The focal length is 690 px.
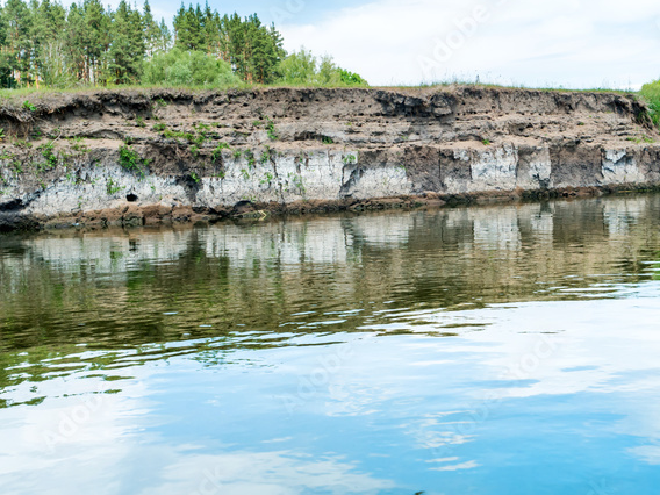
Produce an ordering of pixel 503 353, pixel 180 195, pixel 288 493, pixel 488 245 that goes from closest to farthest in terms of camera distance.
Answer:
pixel 288 493 < pixel 503 353 < pixel 488 245 < pixel 180 195

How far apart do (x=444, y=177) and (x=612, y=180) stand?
9.99 meters

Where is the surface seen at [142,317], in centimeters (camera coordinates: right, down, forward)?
(-244, 90, 952)

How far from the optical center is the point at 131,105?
33718mm

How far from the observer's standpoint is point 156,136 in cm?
3225

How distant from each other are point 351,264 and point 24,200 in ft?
69.3

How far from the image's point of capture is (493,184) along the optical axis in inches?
1368

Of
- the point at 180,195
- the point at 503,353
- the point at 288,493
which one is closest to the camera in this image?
the point at 288,493

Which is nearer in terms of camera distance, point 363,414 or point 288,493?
point 288,493

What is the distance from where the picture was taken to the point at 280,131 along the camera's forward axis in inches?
1329

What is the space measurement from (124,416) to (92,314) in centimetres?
468

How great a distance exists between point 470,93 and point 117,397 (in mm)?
33348

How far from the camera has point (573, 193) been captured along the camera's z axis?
35640 millimetres

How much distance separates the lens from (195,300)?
34.9 ft

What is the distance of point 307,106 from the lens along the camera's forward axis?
35098 mm

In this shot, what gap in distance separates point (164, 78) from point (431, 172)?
104ft

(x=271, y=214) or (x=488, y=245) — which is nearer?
(x=488, y=245)

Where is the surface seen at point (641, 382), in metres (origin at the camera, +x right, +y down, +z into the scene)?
(2.52, 1.10, 5.48)

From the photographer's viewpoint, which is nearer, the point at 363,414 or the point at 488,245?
the point at 363,414

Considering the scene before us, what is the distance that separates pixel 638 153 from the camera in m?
36.9

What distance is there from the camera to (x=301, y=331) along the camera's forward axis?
8.22 meters

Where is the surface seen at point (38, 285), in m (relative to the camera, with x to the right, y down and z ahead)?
(-5.16, 0.64, 13.14)

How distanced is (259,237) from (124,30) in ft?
201
